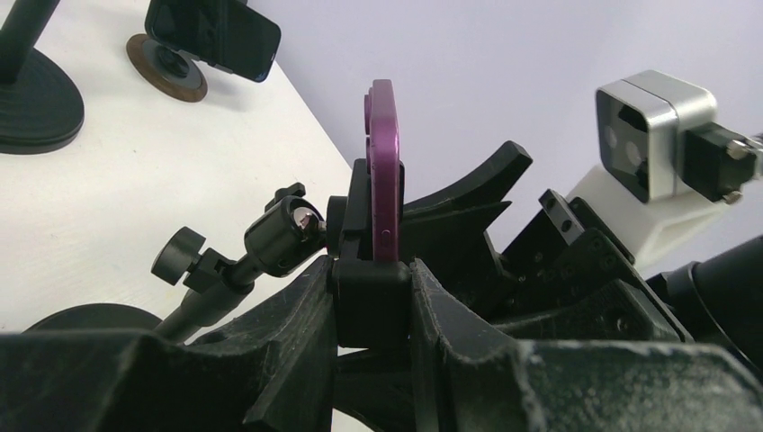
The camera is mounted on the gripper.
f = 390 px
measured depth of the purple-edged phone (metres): 0.104
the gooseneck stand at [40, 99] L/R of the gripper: left
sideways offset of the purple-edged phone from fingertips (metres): 0.004 right
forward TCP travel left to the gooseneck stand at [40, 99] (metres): 0.179
